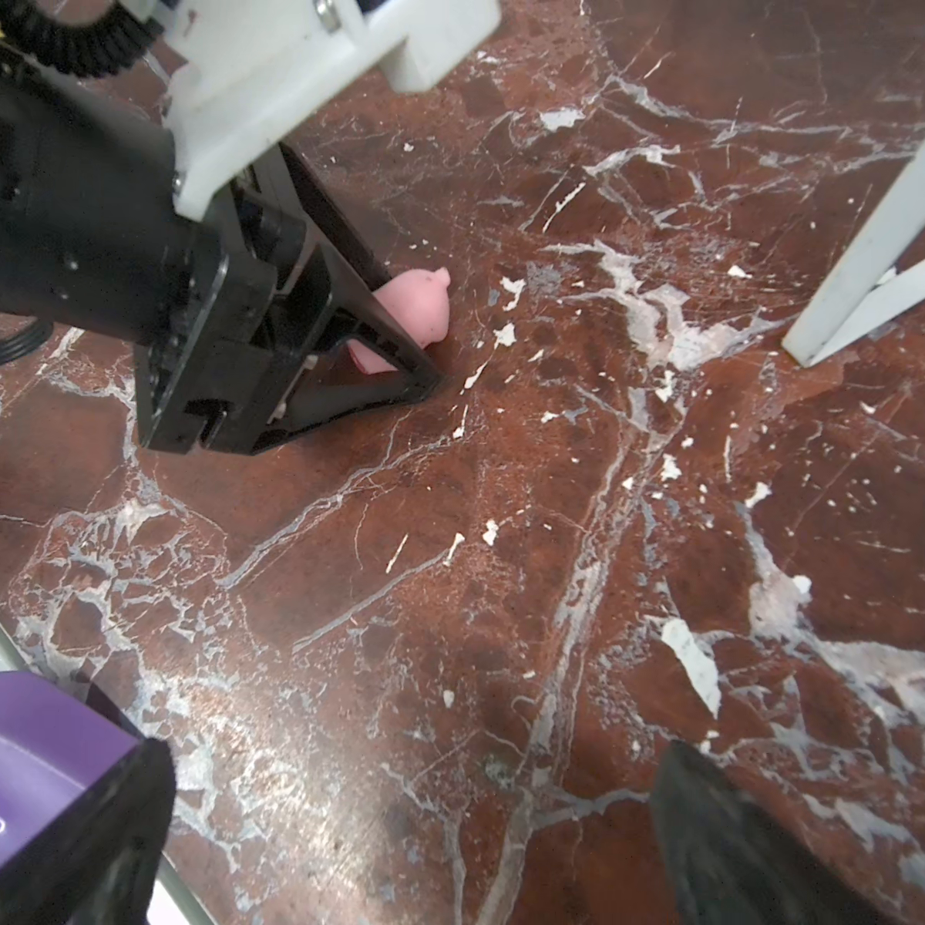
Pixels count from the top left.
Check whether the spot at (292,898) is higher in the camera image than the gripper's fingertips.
No.

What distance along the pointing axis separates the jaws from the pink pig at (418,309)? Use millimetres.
Still 154 millimetres.

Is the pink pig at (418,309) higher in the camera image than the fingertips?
Yes.

